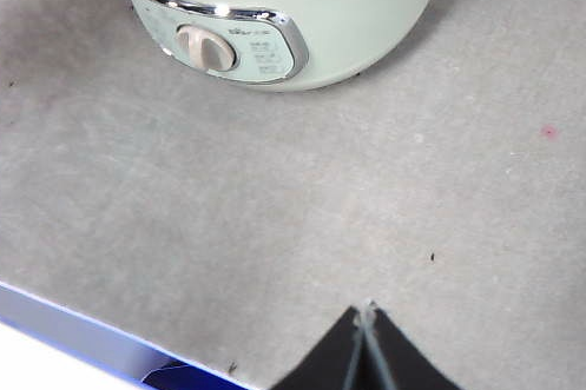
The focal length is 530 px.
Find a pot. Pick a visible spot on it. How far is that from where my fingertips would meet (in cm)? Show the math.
Where the fingertips would meet: pixel (368, 318), depth ≈ 13.4 cm
Pot: pixel (278, 18), depth ≈ 32.9 cm
Forward = object depth - fingertip depth = 32.9 - 13.4 = 19.5 cm
Right of the fingertips ≈ -5.6 cm
Down from the fingertips ≈ -14.8 cm
Straight-line distance = √(forward² + right² + down²) = √(19.5² + (-5.6)² + (-14.8)²) = 25.1 cm
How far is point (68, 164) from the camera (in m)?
0.43
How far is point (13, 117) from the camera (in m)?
0.45
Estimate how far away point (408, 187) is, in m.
0.41
